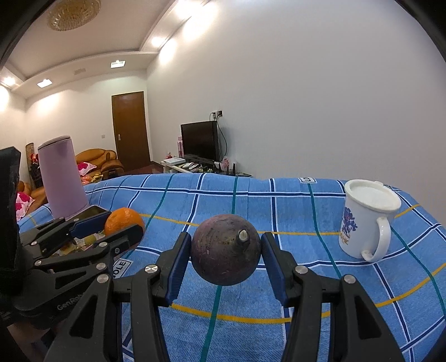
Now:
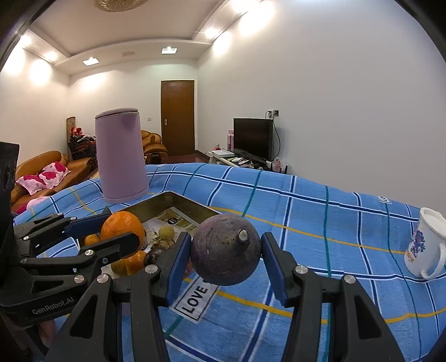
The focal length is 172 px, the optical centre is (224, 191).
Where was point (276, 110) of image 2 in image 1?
[220, 111]
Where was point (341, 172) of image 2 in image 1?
[289, 161]
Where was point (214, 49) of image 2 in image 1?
[161, 57]
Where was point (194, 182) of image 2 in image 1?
[119, 194]
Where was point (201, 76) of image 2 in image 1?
[150, 86]
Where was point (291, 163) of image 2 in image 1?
[239, 161]
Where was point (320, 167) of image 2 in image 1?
[268, 160]
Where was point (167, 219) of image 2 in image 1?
hidden
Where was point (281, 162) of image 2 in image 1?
[229, 161]
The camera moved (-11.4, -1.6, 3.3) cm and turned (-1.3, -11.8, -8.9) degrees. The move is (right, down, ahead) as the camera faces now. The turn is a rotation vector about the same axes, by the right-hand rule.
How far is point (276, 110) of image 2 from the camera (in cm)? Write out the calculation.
Match in image 1: (220, 111)
Lens distortion: too large to triangulate
Depth by eye ≈ 163.9 cm
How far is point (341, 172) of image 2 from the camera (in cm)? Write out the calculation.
Match in image 1: (289, 161)
Lens distortion: too large to triangulate
Depth by eye ≈ 112.6 cm
